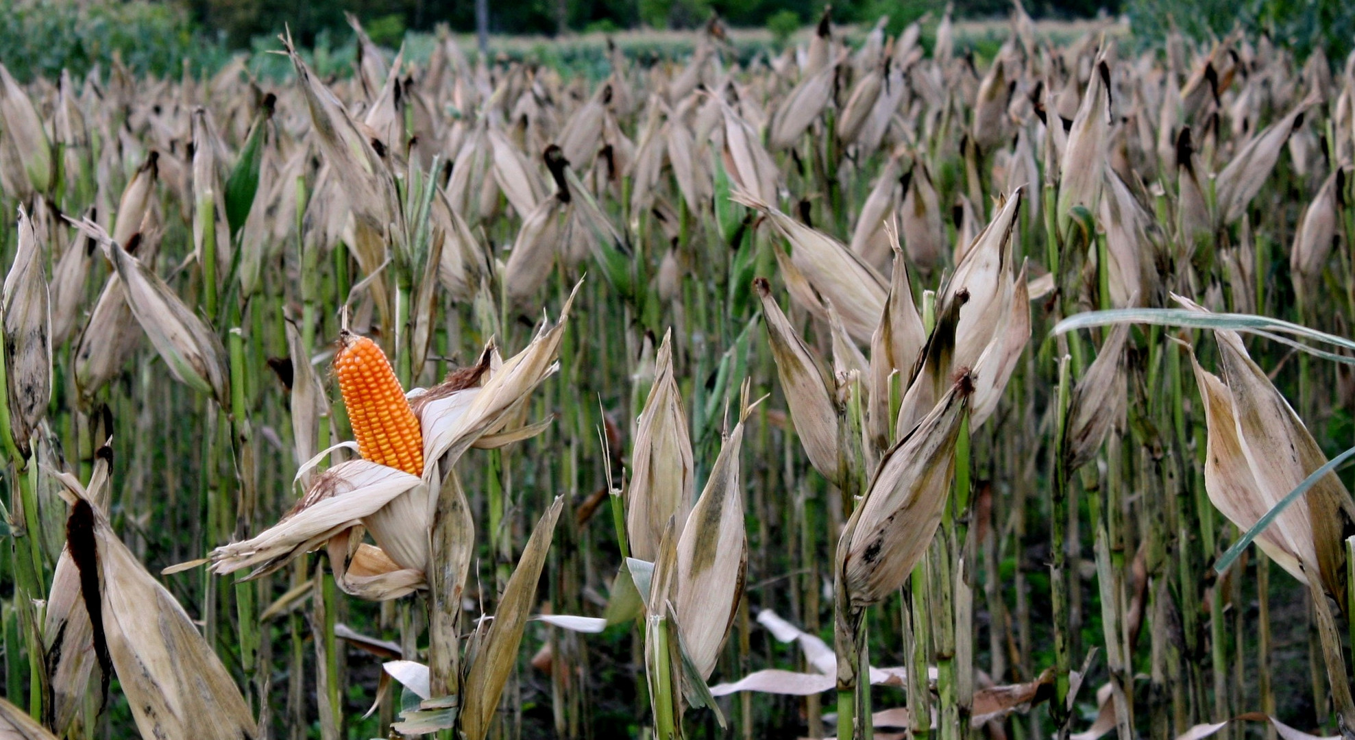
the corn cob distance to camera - 1.7m
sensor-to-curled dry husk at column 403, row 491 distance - 1.6m
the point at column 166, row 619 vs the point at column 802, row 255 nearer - the point at column 166, row 619
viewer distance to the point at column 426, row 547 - 1.6m
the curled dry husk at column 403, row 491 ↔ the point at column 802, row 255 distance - 0.6m
